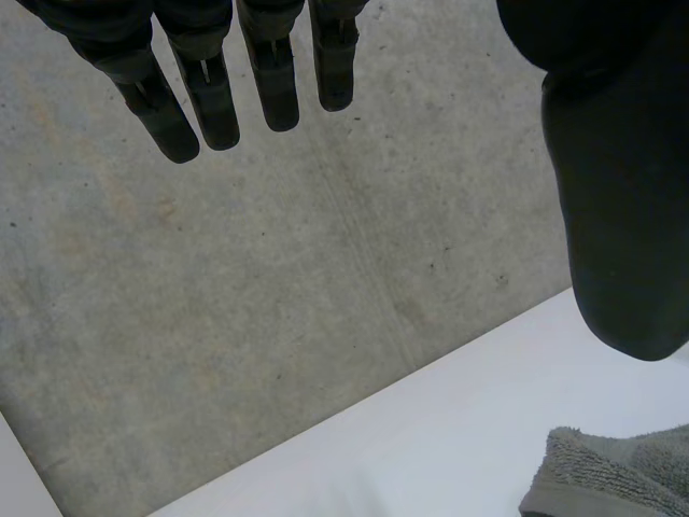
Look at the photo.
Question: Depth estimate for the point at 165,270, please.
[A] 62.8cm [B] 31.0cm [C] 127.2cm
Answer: A

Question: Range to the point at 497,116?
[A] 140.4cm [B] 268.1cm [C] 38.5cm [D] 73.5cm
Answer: D

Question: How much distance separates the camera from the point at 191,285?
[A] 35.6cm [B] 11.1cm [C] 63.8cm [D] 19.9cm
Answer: C

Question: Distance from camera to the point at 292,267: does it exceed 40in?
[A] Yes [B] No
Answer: B

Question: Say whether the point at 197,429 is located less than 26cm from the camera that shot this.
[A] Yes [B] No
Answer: B

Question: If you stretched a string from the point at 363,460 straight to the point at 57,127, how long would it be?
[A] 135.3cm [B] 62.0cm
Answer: B

